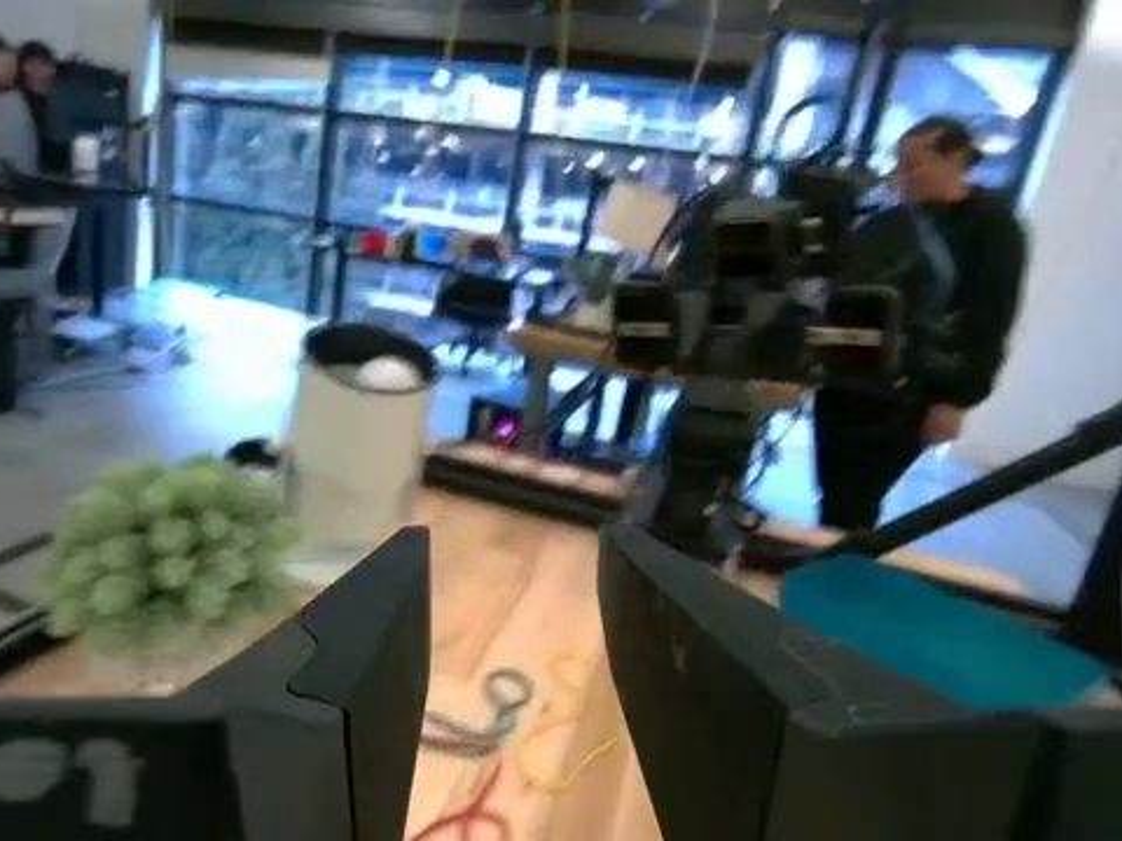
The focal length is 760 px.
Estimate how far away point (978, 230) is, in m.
2.075
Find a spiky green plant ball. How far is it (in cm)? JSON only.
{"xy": [176, 536], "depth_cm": 39.6}
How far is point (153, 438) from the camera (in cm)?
325.9
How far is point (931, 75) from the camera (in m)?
3.768
